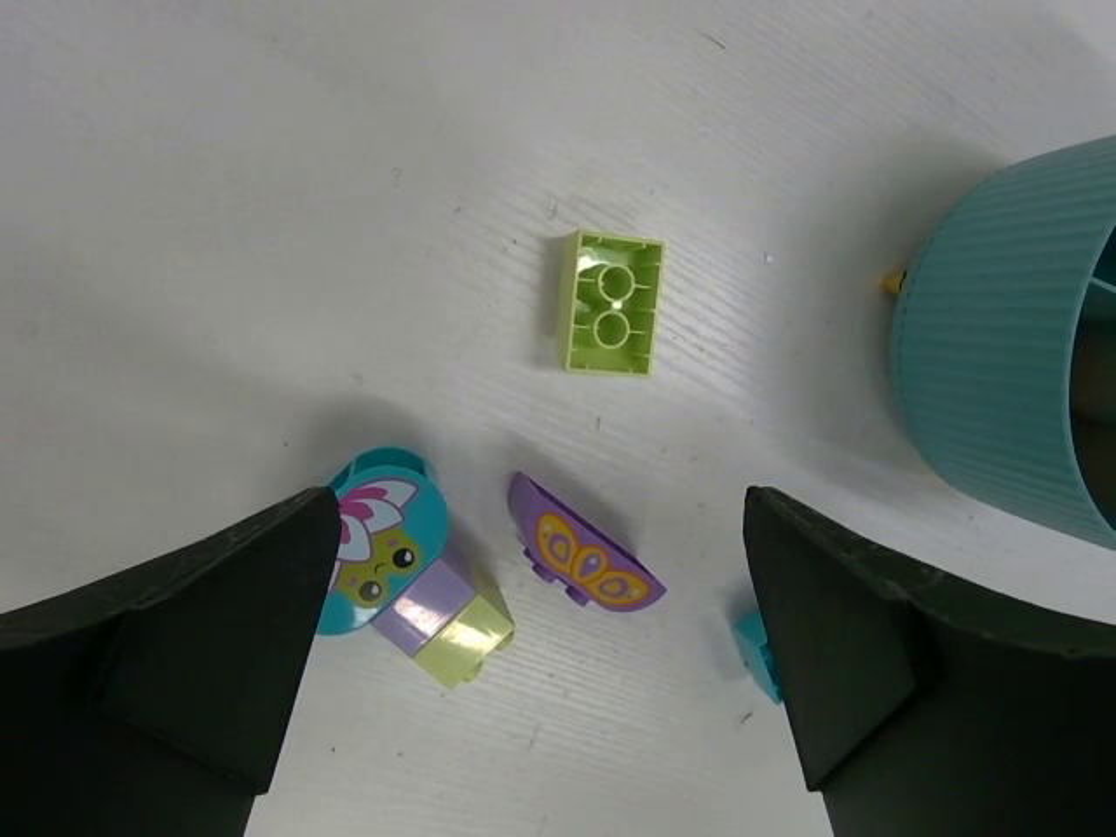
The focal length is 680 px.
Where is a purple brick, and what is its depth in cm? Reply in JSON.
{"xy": [436, 597], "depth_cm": 22.8}
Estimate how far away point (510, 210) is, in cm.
24.2
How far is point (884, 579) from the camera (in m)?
0.09
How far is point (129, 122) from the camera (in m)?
0.21
